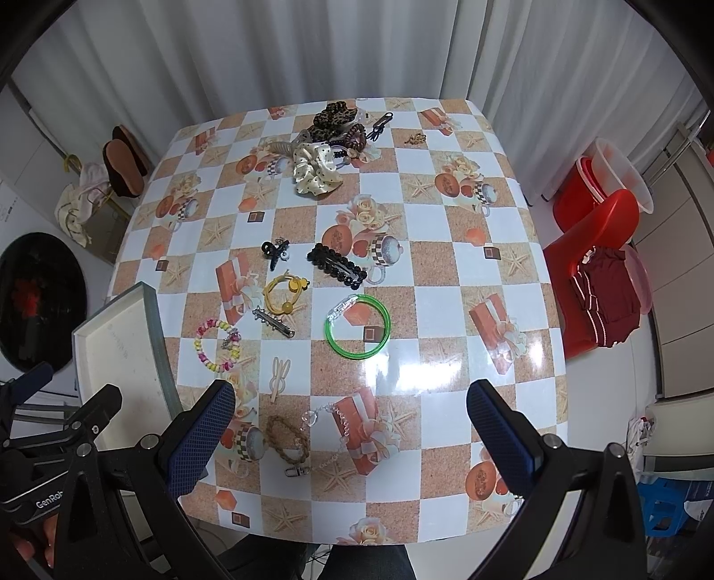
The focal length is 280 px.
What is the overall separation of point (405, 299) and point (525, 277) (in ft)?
0.604

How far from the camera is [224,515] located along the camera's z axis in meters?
0.254

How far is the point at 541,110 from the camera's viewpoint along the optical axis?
54.9cm

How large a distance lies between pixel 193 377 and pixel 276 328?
137 millimetres

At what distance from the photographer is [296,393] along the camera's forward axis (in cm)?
30.9

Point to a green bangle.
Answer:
(357, 325)

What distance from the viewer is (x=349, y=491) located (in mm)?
267

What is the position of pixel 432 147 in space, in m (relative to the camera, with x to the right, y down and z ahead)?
(0.150, -0.286, 0.426)

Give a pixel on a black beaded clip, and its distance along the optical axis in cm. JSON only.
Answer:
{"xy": [337, 266], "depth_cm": 35.2}

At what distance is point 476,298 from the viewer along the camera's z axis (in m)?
0.334

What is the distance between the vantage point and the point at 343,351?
1.042ft

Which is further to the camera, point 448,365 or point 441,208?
point 441,208

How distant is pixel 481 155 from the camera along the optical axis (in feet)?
1.346

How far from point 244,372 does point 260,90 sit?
80.9 cm

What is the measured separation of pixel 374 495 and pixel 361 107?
2.230 ft

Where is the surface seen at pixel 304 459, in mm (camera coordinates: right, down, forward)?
(-53, 179, 278)

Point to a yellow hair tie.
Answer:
(286, 290)

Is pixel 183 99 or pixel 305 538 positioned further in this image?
pixel 183 99

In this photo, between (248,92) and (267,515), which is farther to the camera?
(248,92)

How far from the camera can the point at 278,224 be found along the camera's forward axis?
38.3 centimetres

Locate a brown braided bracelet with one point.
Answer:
(288, 440)

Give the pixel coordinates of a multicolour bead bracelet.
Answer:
(217, 345)
